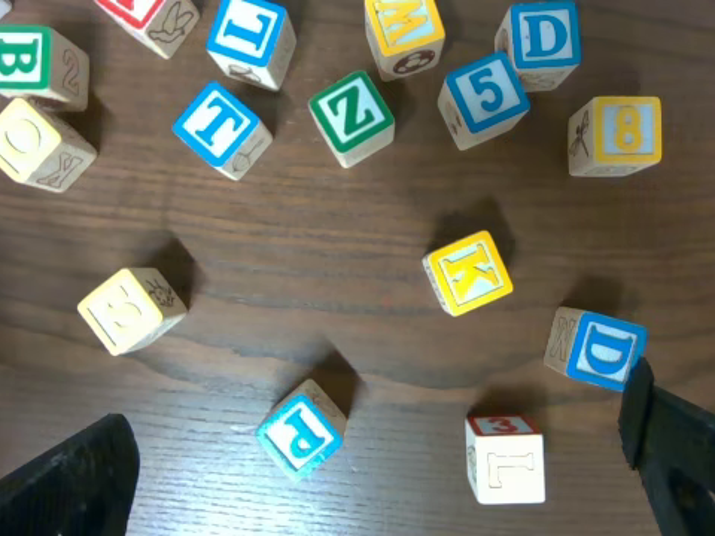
Find the gripper displacement, left-right and up-down in the camera view, that aligns it with the cube located at (483,99). Give it in m. Number only. Use signs: + is right and down. -> 0.05, -0.05
Quick one: fingertip distance to the yellow block located at (466,270), in m? Number only. -> 0.13
How far in front of the end effector tip, along its axis, is the cube located at (483,99), in m? Number only. -> 0.16
